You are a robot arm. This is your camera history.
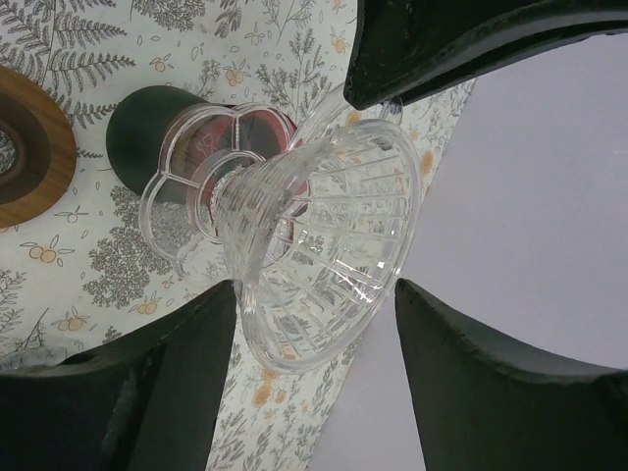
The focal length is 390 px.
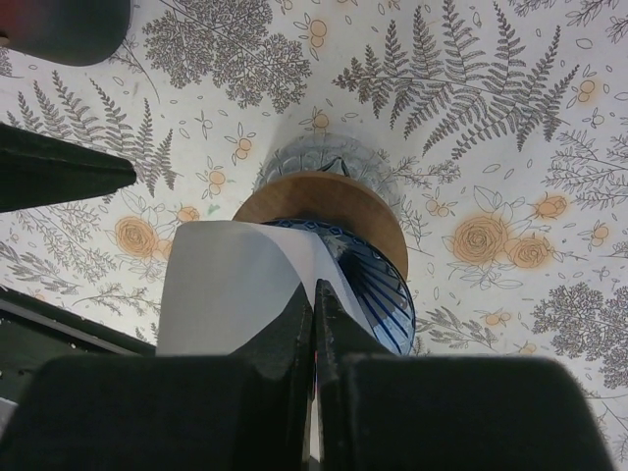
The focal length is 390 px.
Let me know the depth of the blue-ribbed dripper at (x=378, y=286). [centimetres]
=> The blue-ribbed dripper at (x=378, y=286) sits about 17.5 cm away.
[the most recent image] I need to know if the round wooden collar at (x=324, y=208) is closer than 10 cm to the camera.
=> no
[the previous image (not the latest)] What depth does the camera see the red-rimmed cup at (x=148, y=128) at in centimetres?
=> I'd say 25.7 cm.
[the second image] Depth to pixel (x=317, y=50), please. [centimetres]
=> Close to 26.1 cm.
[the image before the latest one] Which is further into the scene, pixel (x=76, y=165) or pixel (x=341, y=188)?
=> Pixel (x=76, y=165) is the farther one.
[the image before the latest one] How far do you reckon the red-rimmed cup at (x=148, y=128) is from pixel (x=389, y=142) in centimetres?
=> Around 17.9 cm, point to point.
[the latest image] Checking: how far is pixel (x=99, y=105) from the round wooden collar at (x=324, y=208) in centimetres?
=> Estimated: 21.8 cm.
